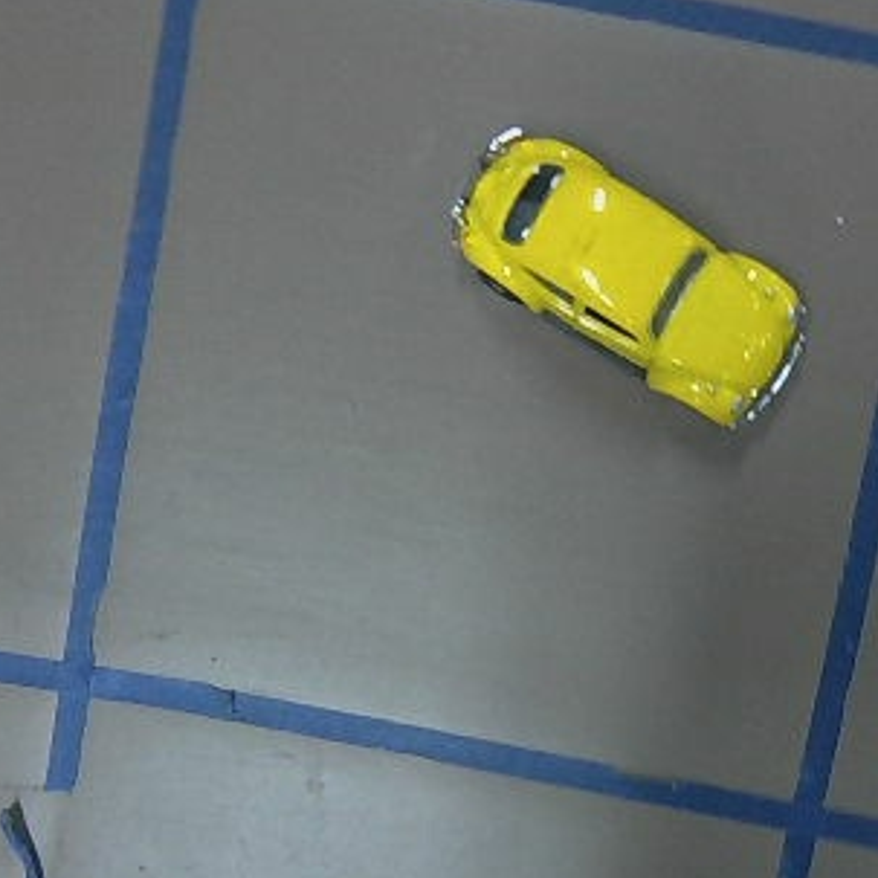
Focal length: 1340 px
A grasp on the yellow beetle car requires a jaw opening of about 4.4 cm.
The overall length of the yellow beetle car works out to 11.3 cm.
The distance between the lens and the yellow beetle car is 39.8 cm.
